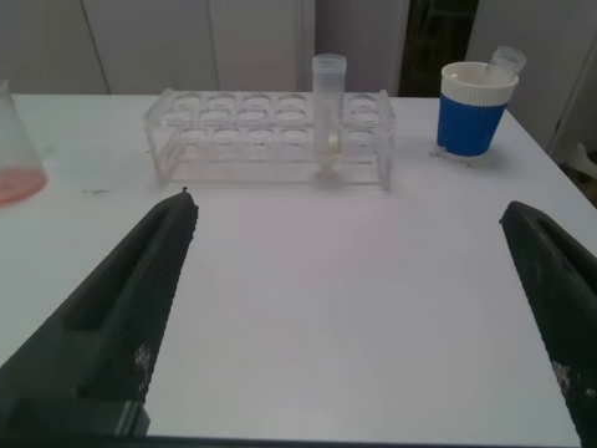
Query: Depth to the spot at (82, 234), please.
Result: about 36.8 cm
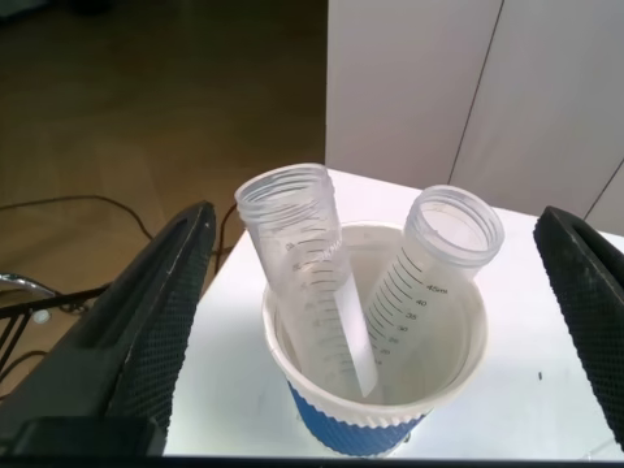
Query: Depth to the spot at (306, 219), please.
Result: about 12.8 cm
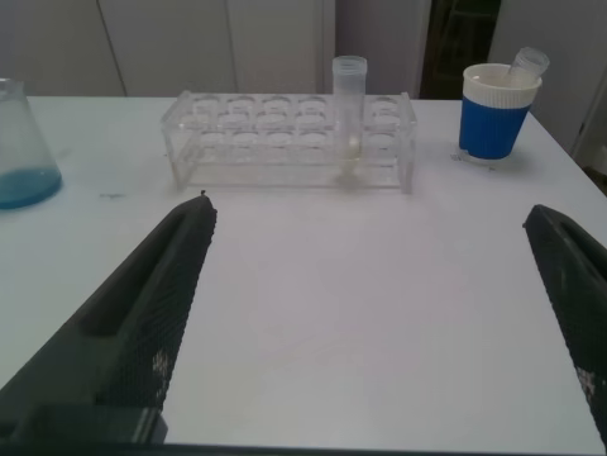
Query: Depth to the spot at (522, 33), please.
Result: about 137.0 cm
